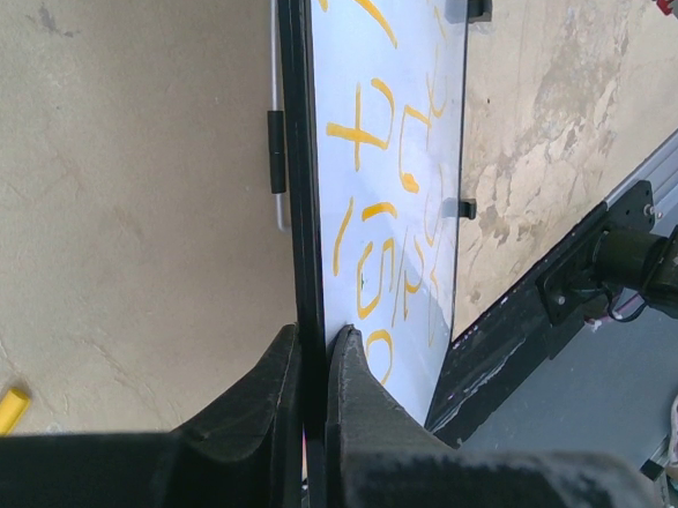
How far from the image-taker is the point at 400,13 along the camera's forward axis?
0.167 meters

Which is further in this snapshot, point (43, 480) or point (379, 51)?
point (379, 51)

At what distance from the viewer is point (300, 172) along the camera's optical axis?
11.2 cm

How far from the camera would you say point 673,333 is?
72.2cm

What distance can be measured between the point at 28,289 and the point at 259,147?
0.156 meters

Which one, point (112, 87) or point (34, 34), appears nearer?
point (34, 34)

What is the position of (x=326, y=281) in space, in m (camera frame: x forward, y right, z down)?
(0.123, -0.003, 0.007)

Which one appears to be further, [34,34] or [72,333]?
[72,333]

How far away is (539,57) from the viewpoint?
437 mm

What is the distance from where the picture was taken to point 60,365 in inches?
11.51

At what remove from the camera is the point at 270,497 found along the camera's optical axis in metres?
0.063

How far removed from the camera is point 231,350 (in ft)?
1.150

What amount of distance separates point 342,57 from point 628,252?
48.7 cm

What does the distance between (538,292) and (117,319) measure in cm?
40.9

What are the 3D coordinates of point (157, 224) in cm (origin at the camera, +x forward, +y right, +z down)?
(30.0, -10.9, -1.8)

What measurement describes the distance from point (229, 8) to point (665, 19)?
48.8 cm

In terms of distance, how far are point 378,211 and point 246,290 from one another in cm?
19.9

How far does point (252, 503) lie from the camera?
51mm

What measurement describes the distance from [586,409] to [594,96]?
0.395 metres

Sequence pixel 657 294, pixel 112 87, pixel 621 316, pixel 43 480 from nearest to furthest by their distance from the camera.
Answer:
1. pixel 43 480
2. pixel 112 87
3. pixel 657 294
4. pixel 621 316

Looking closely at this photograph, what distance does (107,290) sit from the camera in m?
0.295

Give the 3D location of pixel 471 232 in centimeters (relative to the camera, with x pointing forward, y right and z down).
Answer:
(45.0, 12.1, -1.9)

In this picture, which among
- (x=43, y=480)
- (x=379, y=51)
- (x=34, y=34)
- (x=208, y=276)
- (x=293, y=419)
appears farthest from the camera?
(x=208, y=276)
